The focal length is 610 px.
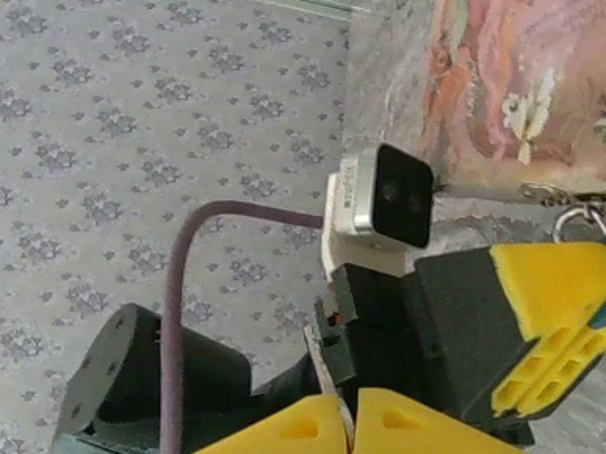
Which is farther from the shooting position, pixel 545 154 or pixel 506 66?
pixel 506 66

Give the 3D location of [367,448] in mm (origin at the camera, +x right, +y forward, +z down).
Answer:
(8, 74, 26)

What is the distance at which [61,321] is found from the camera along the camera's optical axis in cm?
76.6

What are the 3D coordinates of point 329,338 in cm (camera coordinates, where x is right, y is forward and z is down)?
(1.0, 22.8, 4.1)

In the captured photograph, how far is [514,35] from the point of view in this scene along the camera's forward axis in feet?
0.76

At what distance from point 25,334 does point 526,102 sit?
0.70 metres

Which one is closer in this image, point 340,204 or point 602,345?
point 602,345

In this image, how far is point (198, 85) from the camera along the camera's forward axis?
2.777 feet

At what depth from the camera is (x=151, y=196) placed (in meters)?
0.81

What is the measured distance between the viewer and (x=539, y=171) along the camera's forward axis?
0.671 ft

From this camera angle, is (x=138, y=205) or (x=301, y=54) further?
(x=301, y=54)

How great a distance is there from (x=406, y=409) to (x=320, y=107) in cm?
82.7

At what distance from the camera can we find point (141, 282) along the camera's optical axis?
795mm

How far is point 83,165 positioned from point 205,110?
175 millimetres

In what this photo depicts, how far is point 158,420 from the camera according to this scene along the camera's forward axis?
0.800ft

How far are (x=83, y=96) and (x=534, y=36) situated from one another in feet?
2.31

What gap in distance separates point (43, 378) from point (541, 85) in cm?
70.9

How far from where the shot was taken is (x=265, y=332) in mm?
823

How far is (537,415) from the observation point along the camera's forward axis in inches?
9.06

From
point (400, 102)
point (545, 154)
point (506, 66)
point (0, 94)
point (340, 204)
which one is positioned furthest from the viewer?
point (0, 94)

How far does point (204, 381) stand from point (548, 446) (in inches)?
7.67

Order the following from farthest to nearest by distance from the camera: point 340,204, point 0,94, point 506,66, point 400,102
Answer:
point 0,94, point 400,102, point 340,204, point 506,66

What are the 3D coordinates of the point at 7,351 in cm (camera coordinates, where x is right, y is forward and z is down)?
(-34.7, 74.7, 14.6)
